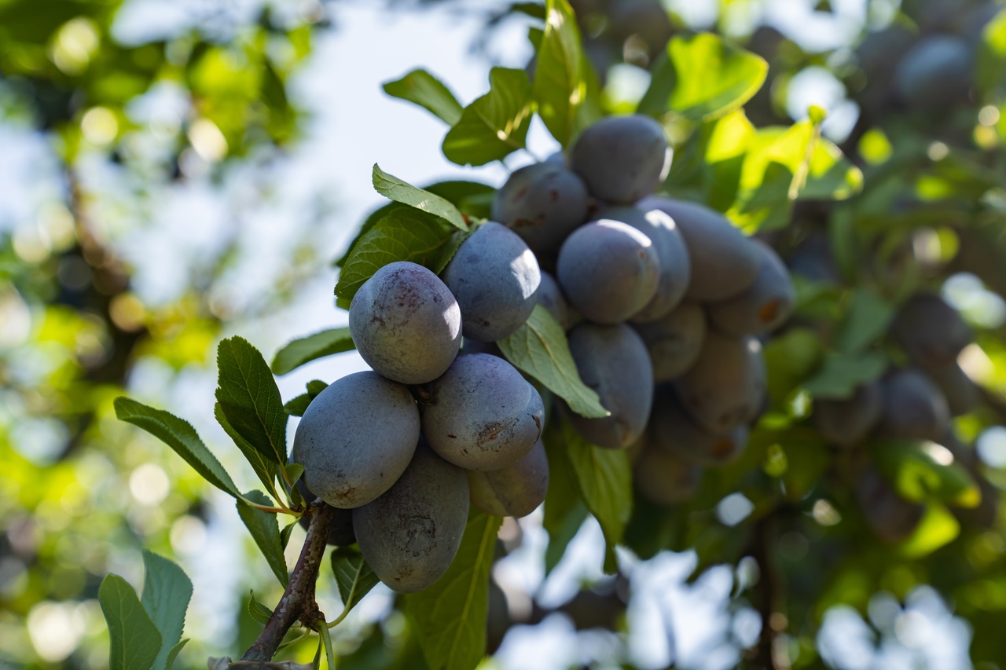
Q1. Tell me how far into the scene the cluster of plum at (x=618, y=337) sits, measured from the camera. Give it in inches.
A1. approximately 16.6 inches

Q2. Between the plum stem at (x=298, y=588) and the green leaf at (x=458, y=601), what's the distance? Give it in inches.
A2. approximately 3.9 inches

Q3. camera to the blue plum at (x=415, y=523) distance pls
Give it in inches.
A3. approximately 13.4 inches

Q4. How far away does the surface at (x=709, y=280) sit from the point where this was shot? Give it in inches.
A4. approximately 18.2 inches

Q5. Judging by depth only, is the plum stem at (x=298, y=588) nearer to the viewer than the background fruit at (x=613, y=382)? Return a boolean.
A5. true

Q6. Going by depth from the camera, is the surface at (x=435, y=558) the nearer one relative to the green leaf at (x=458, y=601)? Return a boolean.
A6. true

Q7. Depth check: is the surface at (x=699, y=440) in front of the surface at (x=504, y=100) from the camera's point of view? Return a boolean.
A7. false

